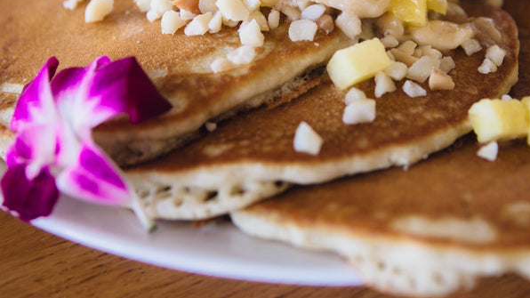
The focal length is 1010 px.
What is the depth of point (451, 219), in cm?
30.2
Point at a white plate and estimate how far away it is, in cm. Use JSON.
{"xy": [196, 247], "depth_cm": 31.4}
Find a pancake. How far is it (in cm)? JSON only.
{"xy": [342, 150], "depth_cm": 32.3}
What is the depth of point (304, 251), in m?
0.31
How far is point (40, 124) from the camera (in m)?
0.33
